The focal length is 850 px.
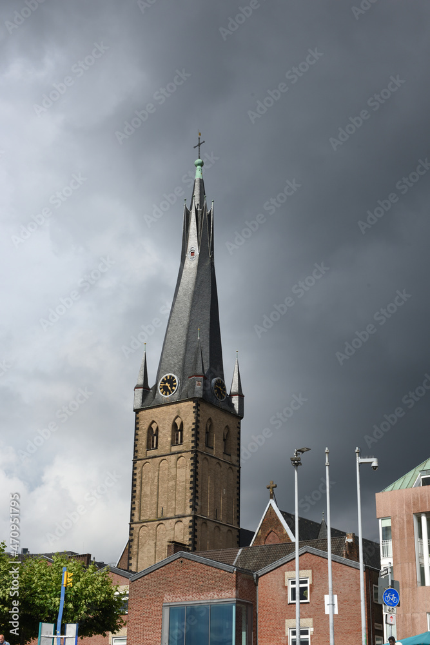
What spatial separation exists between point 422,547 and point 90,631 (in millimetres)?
18912

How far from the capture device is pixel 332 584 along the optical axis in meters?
47.7

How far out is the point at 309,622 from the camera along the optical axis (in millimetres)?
48250

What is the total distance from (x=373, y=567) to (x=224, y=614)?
8.86 meters

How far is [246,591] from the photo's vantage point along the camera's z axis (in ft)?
163

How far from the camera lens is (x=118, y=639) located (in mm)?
54406

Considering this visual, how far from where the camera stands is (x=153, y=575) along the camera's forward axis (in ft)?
173

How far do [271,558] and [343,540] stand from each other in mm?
5063

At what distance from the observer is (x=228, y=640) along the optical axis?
4781 cm

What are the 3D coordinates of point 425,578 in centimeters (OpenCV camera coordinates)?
(1121, 1363, 4547)

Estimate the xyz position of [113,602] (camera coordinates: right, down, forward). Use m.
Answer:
(-5.67, 15.70, 47.78)

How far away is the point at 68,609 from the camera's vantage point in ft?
150

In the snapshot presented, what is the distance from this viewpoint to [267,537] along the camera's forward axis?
75688mm

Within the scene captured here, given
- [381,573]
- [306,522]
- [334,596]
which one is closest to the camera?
[381,573]

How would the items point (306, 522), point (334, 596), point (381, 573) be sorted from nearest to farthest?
point (381, 573) < point (334, 596) < point (306, 522)

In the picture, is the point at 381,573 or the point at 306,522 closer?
the point at 381,573

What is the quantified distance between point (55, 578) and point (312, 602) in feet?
47.6

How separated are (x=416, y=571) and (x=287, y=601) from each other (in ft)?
26.3

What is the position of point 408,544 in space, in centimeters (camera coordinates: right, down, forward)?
(1041, 1192, 4588)

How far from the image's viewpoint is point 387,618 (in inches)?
1235

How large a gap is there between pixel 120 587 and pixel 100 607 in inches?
361

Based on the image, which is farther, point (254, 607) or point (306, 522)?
point (306, 522)
